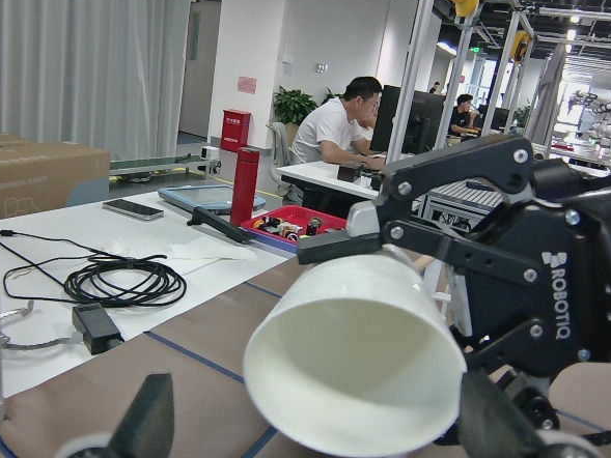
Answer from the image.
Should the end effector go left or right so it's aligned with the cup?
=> right
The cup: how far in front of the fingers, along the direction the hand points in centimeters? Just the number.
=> 3.9
